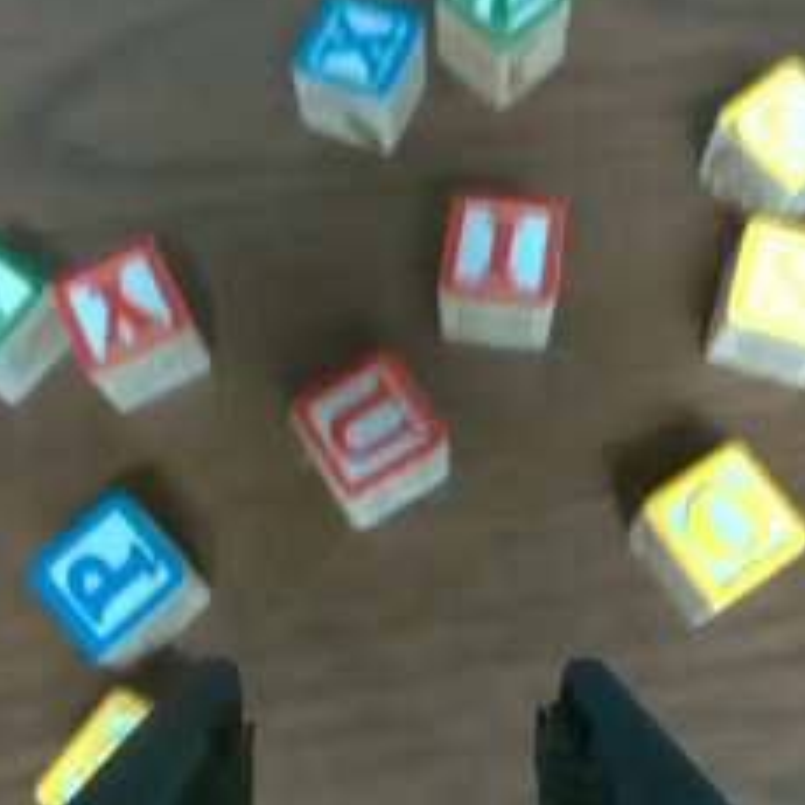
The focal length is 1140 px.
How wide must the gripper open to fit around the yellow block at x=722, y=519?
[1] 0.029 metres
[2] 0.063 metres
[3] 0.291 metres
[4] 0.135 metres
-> 1
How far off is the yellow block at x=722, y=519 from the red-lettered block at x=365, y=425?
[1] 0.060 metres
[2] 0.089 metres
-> 2
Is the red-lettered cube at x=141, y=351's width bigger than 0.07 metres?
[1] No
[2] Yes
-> 1
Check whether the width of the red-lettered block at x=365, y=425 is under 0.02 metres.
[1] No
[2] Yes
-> 1
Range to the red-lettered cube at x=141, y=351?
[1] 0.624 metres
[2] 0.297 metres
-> 2
